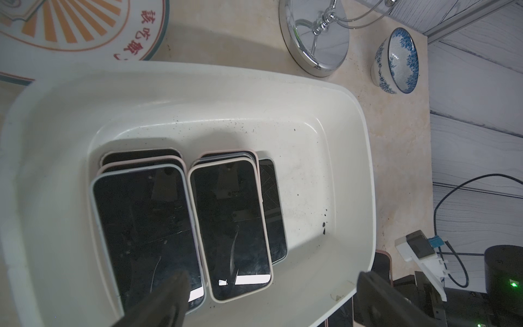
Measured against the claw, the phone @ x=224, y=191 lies left.
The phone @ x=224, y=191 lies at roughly 20.1 centimetres from the camera.
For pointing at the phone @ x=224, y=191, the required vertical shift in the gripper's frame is down.
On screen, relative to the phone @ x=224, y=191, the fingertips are lower.
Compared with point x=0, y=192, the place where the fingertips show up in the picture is lower.
